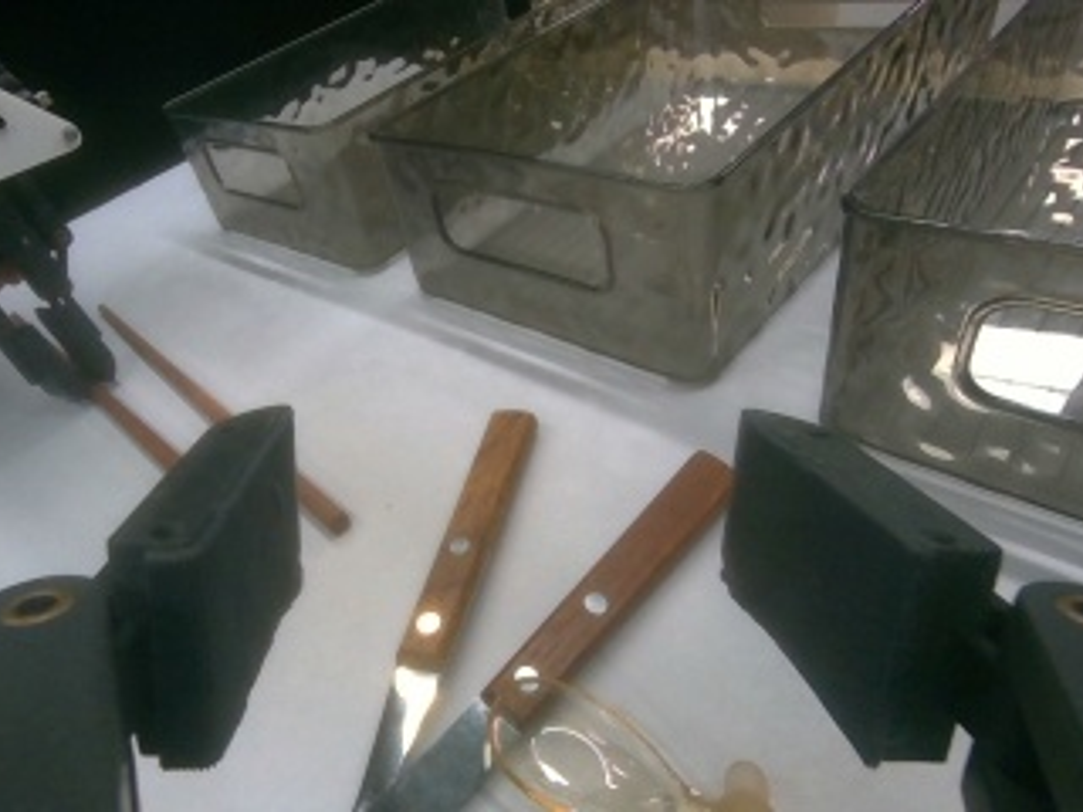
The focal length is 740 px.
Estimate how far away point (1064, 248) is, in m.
0.150
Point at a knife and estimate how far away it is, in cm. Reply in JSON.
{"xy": [688, 505], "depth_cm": 20.7}
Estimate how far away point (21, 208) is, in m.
0.316
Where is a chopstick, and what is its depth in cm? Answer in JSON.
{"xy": [319, 505], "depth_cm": 24.9}
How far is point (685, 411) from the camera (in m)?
0.250
